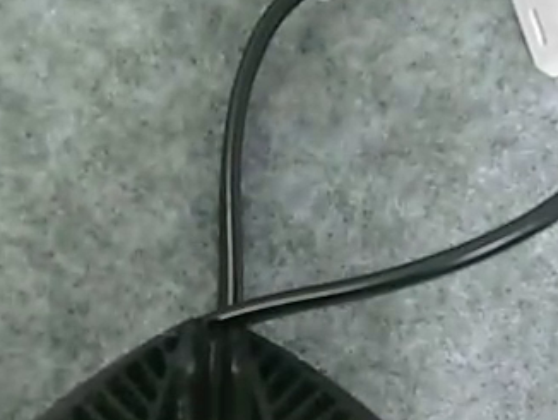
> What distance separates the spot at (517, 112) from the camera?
~0.149m
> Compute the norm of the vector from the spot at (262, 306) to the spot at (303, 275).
~0.017m
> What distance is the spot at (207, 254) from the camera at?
~0.137m
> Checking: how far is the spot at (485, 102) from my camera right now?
~0.148m
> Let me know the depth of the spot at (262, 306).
~0.125m
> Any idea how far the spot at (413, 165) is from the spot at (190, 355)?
~0.057m
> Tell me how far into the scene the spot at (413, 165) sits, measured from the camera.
~0.145m
